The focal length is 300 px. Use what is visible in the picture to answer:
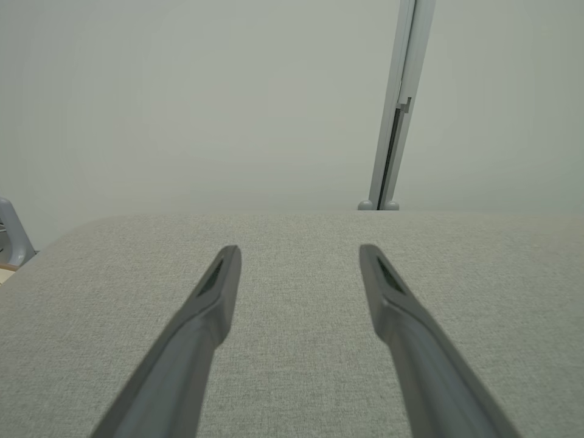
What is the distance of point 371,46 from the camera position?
2.160 feet

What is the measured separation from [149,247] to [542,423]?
1.372ft

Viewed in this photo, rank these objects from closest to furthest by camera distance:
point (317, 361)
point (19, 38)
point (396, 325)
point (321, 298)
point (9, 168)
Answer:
point (396, 325), point (317, 361), point (321, 298), point (19, 38), point (9, 168)

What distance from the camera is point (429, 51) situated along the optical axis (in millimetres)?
655

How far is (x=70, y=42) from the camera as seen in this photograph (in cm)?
64.8

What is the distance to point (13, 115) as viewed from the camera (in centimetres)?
71.5

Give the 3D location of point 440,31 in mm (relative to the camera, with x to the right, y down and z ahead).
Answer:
(325, -412, 635)

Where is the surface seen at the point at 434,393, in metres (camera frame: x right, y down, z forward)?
(0.028, 0.035, 0.055)

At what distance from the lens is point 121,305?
0.940ft

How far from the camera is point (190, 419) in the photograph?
2.50 inches

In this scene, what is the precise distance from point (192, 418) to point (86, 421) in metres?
0.195

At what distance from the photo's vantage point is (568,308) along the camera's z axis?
27.3 cm

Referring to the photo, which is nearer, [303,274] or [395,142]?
[303,274]

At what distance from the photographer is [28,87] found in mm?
687

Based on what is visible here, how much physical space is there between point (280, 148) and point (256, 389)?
629 mm

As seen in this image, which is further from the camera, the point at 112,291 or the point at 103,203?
the point at 103,203

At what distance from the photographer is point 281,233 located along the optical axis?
1.336 feet

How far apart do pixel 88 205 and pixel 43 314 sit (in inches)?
25.53

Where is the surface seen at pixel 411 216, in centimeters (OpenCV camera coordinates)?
(18.9, -0.5, 45.7)

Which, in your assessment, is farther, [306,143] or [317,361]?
[306,143]

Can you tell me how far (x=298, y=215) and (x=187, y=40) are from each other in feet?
1.581

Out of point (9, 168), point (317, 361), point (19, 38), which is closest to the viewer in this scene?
point (317, 361)

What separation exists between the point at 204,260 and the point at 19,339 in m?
0.175
